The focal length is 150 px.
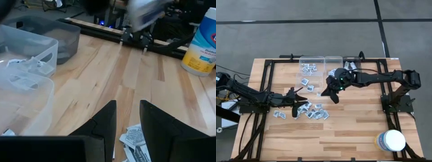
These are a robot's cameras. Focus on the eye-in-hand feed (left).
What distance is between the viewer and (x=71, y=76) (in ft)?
1.283

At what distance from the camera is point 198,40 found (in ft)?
1.523

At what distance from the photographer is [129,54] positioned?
557 millimetres

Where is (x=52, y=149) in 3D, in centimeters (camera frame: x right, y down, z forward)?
(-1.4, 1.7, 3.6)

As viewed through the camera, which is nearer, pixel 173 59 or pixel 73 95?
pixel 73 95

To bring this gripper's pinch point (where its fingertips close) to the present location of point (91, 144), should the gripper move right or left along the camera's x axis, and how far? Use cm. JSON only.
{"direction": "left", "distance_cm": 2.0}

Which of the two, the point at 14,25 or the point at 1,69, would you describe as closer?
the point at 1,69

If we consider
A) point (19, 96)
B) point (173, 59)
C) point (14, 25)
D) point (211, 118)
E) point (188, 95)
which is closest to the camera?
point (19, 96)

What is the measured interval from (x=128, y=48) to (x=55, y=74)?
1.100 ft

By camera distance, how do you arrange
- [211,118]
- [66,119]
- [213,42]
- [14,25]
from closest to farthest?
[66,119] < [211,118] < [213,42] < [14,25]

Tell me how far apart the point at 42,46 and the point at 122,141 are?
32.2cm

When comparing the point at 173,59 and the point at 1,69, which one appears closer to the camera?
the point at 1,69

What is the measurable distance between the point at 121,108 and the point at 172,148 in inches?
10.51

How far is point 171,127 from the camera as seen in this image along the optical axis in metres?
0.064

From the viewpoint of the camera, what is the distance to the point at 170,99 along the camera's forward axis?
0.374m

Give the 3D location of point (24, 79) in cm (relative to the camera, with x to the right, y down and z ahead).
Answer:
(-14.9, -0.3, 26.8)

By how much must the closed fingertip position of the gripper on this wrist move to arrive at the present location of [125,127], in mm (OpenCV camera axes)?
(18, 71, 174)

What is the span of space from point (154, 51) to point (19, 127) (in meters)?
0.541

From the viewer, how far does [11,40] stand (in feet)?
1.362

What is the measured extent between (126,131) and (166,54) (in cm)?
44.4

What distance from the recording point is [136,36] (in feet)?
2.012

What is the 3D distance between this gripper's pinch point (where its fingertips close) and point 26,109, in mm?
249

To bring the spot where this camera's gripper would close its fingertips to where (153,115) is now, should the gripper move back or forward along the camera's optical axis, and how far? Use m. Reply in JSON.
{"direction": "back", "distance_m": 0.031}

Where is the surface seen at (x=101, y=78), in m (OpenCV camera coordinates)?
(-0.017, -0.006, 0.403)

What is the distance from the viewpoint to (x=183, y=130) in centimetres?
6.0

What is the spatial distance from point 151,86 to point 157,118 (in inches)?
13.80

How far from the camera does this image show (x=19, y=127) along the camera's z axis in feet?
0.830
